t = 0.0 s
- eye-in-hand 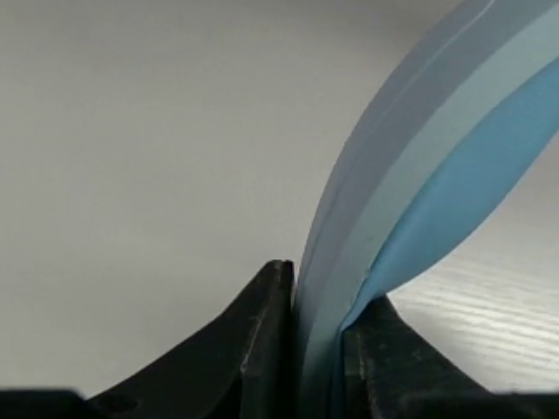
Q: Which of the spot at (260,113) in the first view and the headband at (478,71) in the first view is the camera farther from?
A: I think the spot at (260,113) in the first view.
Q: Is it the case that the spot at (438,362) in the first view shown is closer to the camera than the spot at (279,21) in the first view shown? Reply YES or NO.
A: YES
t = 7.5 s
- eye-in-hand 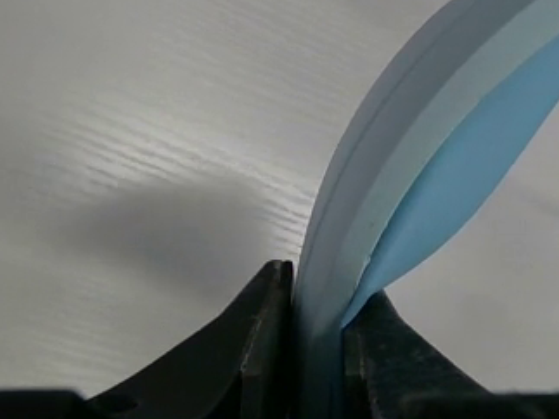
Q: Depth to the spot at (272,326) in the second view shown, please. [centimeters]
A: Maybe 11 cm.
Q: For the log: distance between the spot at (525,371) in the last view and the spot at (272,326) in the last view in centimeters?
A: Close to 31 cm.
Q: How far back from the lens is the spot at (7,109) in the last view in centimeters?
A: Maybe 27 cm.
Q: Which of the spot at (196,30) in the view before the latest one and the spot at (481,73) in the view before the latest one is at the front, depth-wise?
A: The spot at (481,73) in the view before the latest one, by the look of it.
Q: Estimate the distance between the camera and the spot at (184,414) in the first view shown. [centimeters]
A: It's 7 cm away.
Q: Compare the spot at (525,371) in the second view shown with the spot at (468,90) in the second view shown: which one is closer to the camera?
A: The spot at (468,90) in the second view shown is nearer.
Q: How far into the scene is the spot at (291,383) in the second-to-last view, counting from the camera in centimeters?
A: Close to 12 cm.
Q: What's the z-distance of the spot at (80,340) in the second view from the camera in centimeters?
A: That's 27 cm.
